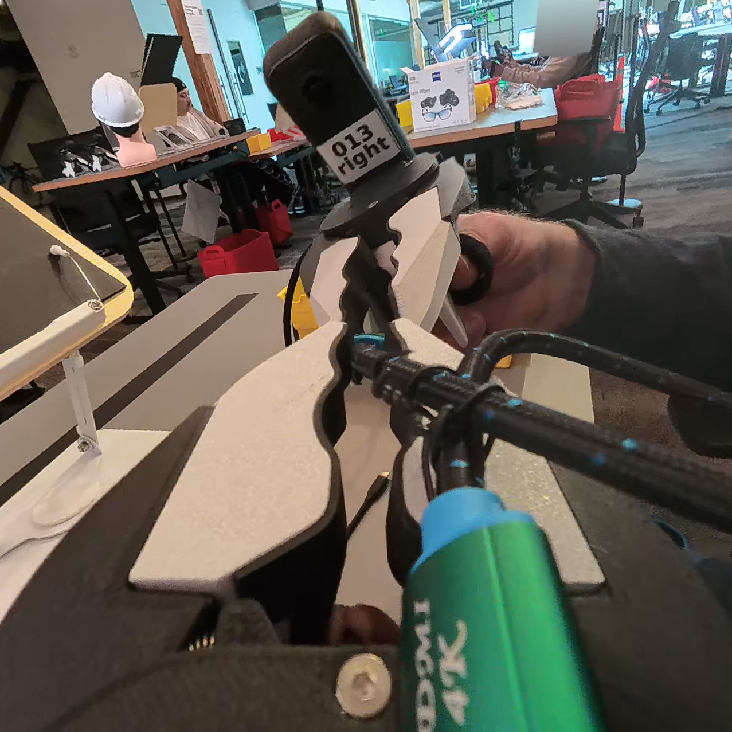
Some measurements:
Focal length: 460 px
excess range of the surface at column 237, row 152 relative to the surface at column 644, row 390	140.2cm.
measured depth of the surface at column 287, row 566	6.7cm.
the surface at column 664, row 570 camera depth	6.4cm.
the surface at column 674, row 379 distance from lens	13.4cm.
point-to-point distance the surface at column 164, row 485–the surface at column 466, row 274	17.6cm.
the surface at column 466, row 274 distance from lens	22.0cm.
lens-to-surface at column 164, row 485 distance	7.7cm.
